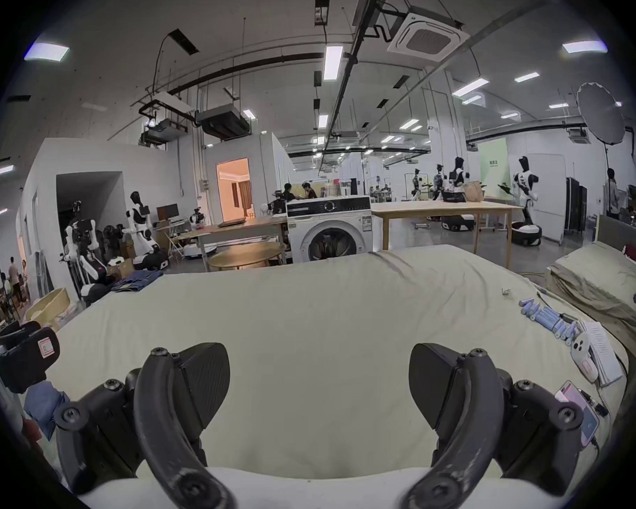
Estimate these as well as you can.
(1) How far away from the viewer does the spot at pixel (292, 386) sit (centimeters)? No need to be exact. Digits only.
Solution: 30
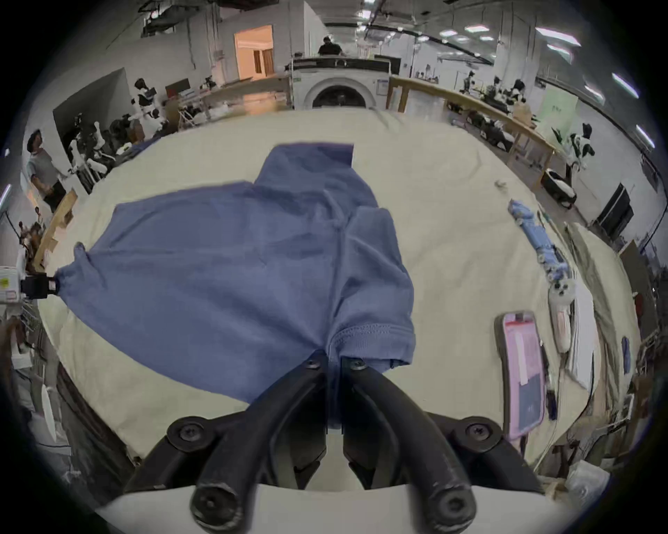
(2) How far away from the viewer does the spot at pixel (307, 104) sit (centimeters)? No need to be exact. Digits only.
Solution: 99
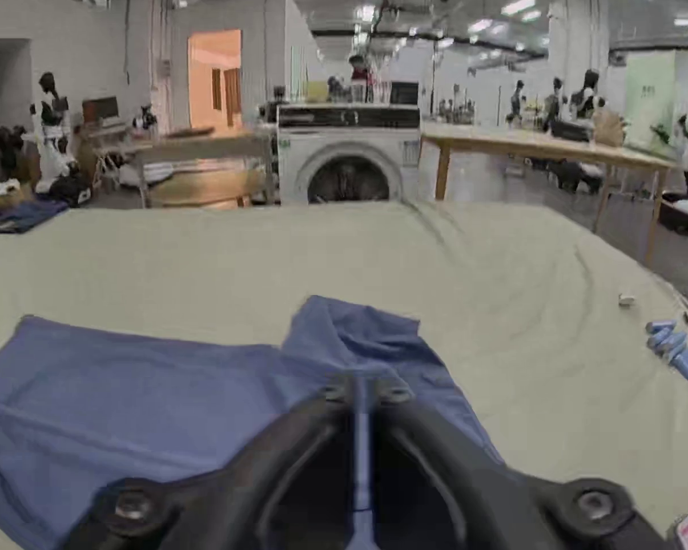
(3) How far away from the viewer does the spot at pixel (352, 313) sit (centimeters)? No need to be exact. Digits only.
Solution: 38
